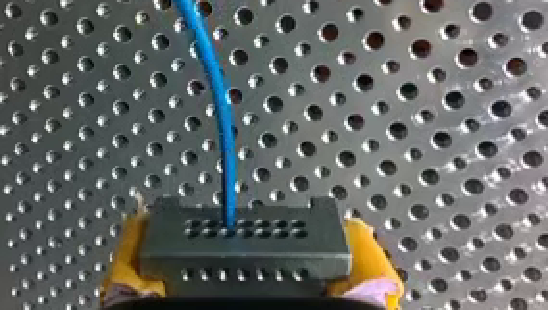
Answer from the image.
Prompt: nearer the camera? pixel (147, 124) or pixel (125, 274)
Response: pixel (125, 274)

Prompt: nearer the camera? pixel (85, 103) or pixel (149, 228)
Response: pixel (149, 228)

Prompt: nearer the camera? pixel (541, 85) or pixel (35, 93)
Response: pixel (541, 85)

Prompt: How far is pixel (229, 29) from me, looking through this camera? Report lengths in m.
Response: 0.273

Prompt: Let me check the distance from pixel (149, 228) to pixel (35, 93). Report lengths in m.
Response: 0.221

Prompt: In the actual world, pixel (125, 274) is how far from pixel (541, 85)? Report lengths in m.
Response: 0.210

